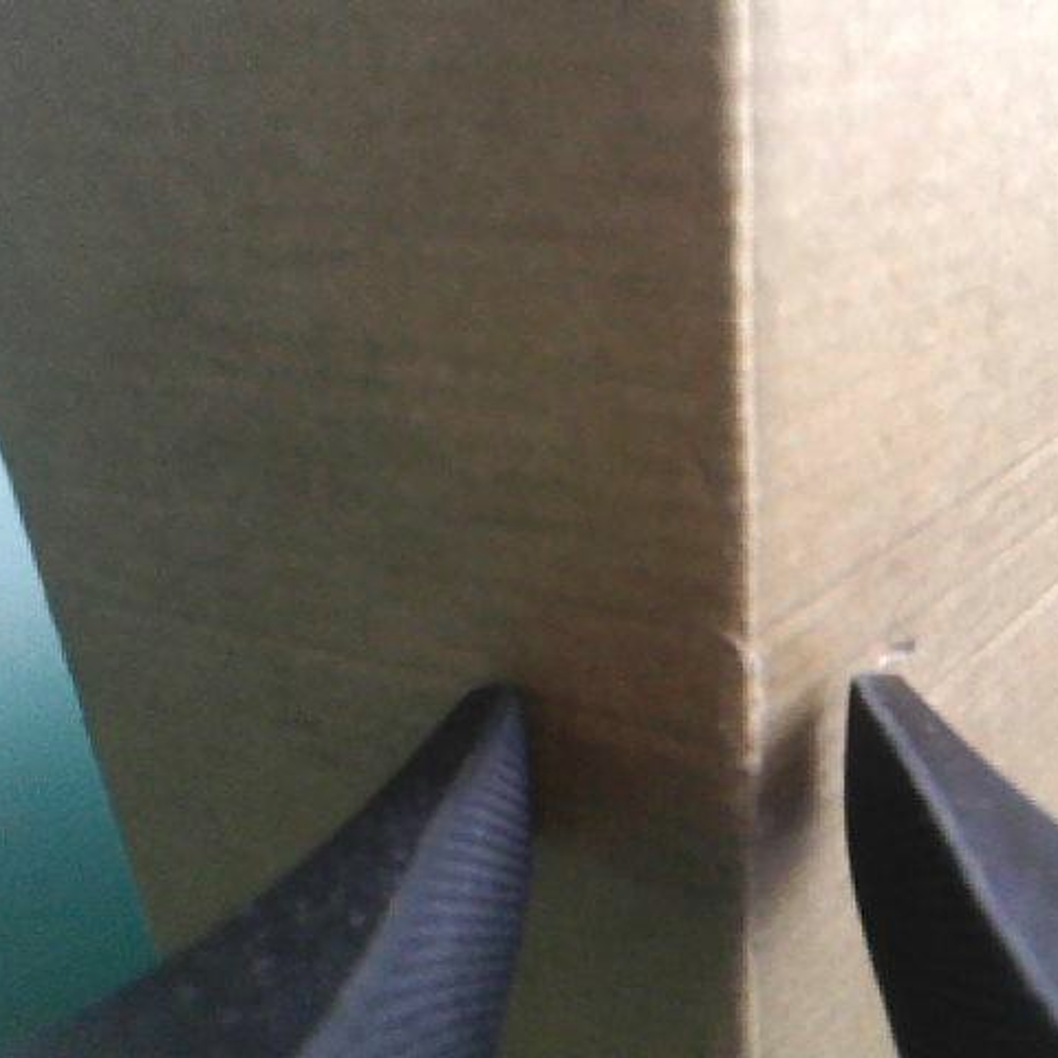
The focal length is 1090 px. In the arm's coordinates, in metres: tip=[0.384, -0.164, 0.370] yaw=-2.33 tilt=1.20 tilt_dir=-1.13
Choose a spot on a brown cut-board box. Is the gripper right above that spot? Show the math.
Brown cut-board box: pixel (651, 362)
Going straight down, the gripper lands at: (688, 760)
Offset right in the image ≈ -0.031 m
Offset up in the image ≈ 0.019 m
Image right, in the arm's axes = (cos(yaw), sin(yaw)) = (cos(-2.33), sin(-2.33)) = (-0.688, -0.725)
Image up, in the arm's axes = (-sin(yaw), cos(yaw)) = (0.725, -0.688)
Move = offset right * image right + offset up * image up = -0.031 * (-0.688, -0.725) + 0.019 * (0.725, -0.688) = (0.035, 0.009) m
New position = tip + move = (0.384, -0.164) + (0.035, 0.009) = (0.419, -0.155) m
Distance to move = sqrt(0.035^2 + 0.009^2) = 0.036 m
Lined up (within 0.02 m)? 0.036 >= 0.02, so no
